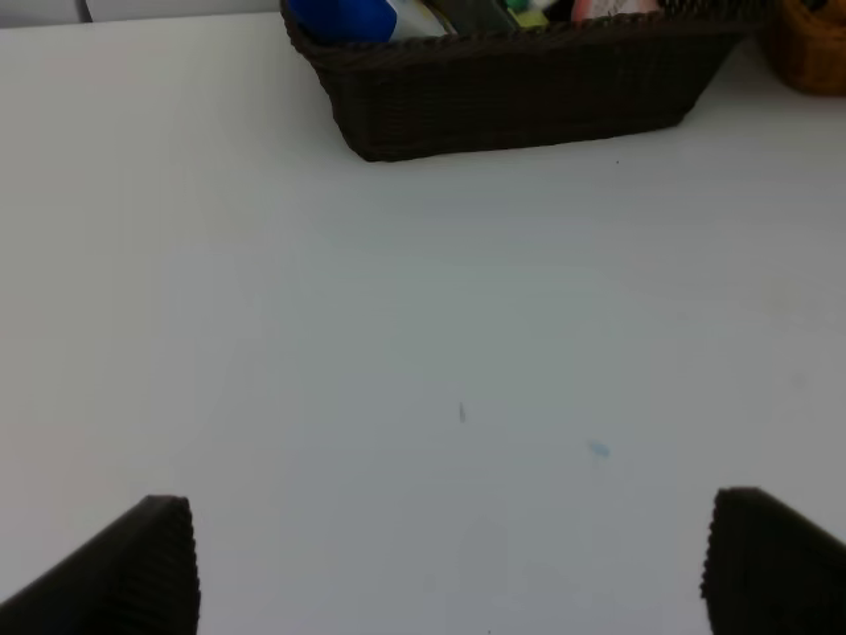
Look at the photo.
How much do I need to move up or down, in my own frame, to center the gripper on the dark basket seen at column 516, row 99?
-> up by 0.006 m
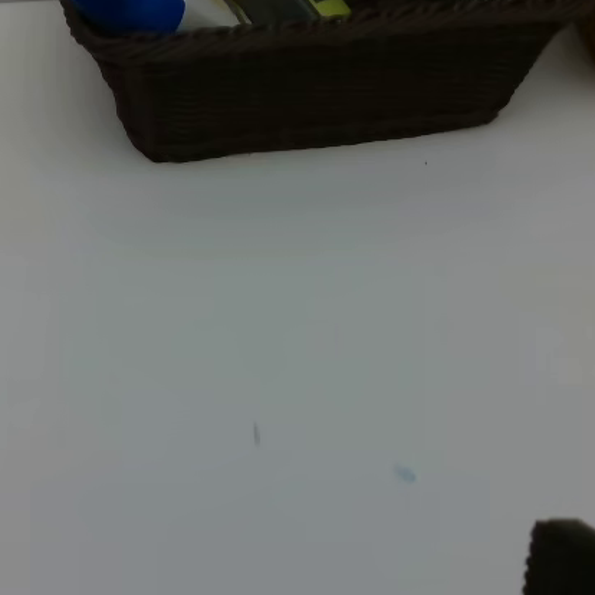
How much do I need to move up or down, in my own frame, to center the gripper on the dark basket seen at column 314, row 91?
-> up by 0.010 m
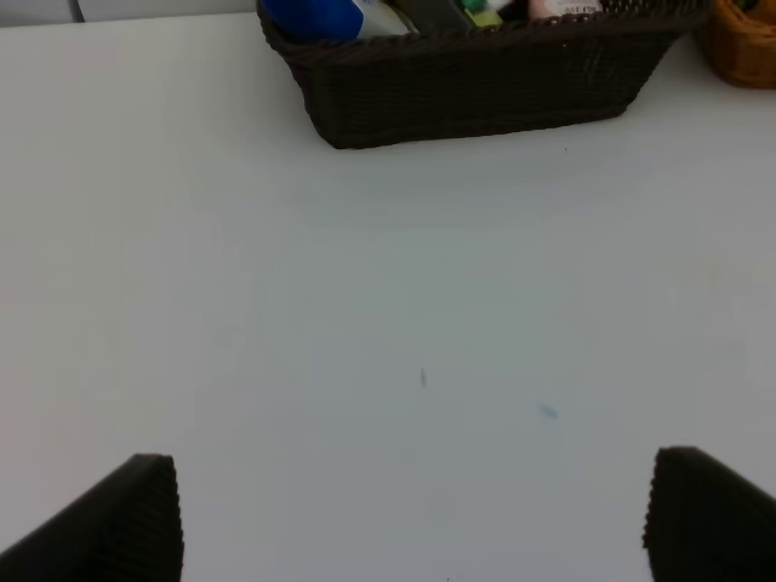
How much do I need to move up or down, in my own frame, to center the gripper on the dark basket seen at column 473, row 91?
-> up by 0.006 m
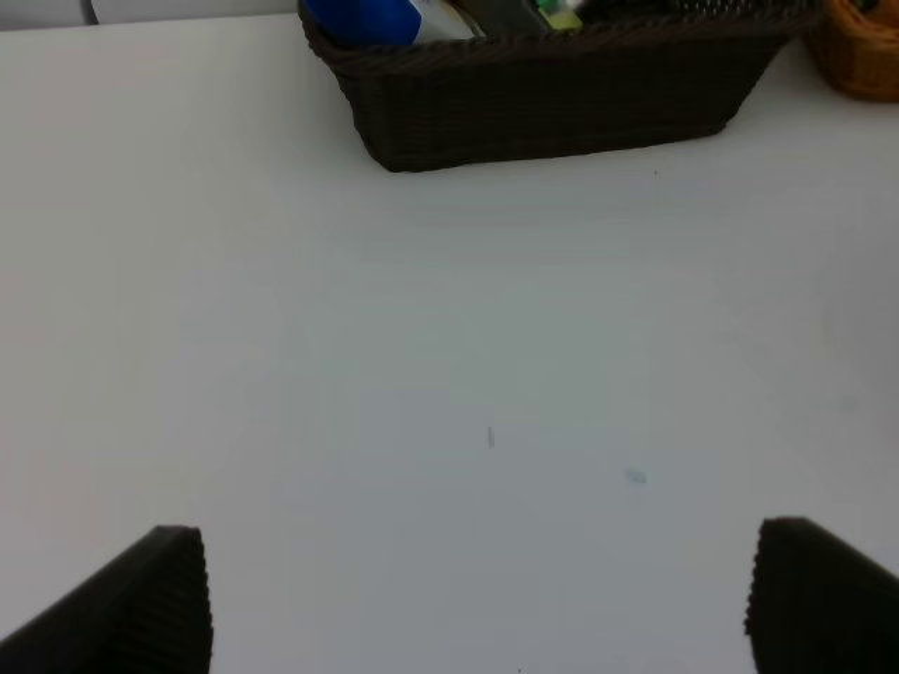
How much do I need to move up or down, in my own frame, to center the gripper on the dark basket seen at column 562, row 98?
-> up by 0.010 m
